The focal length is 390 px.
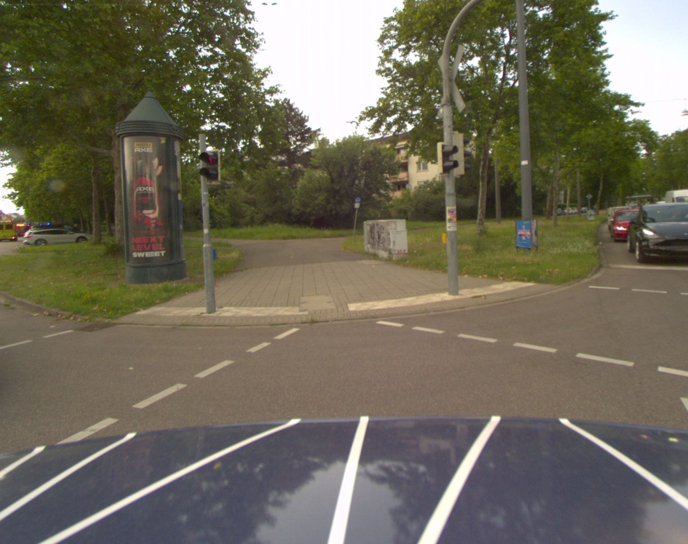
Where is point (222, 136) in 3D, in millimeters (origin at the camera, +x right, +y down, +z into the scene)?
(-5386, -6062, 17026)

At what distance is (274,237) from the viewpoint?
28692 millimetres

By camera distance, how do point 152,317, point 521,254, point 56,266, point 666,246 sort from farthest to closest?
point 56,266 → point 521,254 → point 666,246 → point 152,317

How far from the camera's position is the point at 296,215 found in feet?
126

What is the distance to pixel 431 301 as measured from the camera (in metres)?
7.72

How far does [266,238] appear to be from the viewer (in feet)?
94.4

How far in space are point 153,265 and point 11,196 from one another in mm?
54506

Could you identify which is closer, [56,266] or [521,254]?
[521,254]

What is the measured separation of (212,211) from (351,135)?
2108 cm

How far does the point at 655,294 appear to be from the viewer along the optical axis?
7.18 metres

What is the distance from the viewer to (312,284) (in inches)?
415

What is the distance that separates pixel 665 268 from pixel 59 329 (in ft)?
45.3

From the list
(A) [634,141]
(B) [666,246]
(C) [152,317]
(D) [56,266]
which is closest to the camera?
(C) [152,317]

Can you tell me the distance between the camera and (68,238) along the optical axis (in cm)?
3391

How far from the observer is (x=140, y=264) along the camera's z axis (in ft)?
35.3

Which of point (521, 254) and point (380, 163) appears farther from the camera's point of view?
point (380, 163)

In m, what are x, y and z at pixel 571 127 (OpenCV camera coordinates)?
(15.49, -9.75, 24.57)

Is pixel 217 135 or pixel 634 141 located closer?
pixel 217 135

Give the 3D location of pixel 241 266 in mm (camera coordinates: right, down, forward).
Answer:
(-4049, -290, 15838)

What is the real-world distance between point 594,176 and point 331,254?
53413 mm

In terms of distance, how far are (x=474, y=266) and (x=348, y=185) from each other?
72.7ft

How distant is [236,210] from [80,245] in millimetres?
14798

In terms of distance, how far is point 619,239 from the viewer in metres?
16.4
